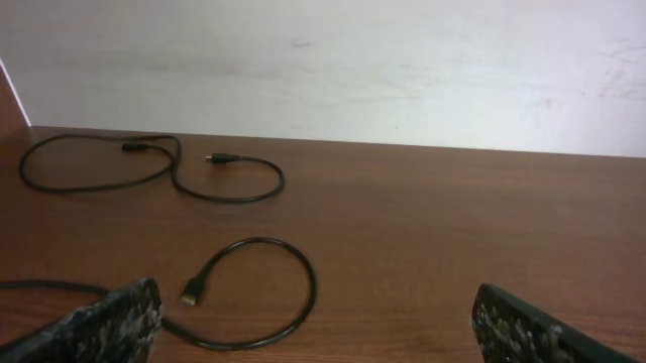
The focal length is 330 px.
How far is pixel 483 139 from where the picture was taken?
2.040 feet

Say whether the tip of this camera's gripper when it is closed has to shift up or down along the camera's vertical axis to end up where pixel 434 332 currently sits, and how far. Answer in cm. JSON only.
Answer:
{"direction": "down", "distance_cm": 9.6}

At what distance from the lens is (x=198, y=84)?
0.58 metres

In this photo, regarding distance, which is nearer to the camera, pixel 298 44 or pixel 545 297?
pixel 545 297

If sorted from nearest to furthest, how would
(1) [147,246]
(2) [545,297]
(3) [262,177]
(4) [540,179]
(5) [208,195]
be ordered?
(2) [545,297] < (1) [147,246] < (5) [208,195] < (3) [262,177] < (4) [540,179]

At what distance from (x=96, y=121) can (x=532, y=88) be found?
2.630ft

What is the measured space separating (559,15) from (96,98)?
80.0cm

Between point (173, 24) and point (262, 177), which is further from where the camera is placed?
point (173, 24)

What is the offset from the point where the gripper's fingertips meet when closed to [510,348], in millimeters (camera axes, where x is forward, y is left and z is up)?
(-14, -48, -8)

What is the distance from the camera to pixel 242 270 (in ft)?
1.08

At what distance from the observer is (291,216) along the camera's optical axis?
1.355 feet

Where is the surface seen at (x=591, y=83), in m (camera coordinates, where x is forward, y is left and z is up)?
(0.564, -0.468, 0.172)

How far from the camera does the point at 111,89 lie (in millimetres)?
583

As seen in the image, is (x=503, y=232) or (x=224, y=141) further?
(x=224, y=141)

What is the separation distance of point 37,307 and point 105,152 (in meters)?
0.32

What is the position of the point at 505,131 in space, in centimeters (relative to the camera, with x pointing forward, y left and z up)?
(61.3, -34.2, 9.5)

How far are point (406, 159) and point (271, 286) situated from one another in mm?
346

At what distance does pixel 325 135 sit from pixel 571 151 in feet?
1.58

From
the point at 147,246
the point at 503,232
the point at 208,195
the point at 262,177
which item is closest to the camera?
the point at 147,246

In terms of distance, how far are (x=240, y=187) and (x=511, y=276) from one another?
1.152 ft

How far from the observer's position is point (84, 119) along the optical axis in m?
0.61

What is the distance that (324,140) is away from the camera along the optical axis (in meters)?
0.62

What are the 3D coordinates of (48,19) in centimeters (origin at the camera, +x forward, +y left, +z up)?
(52.8, 44.6, 26.4)

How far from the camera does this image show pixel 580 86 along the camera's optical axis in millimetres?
568

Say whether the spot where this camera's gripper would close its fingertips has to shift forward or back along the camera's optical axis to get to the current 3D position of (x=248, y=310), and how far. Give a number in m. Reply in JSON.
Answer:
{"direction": "forward", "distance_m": 0.195}

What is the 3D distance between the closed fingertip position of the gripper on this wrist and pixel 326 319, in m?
0.21

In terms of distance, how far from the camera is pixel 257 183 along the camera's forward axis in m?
0.48
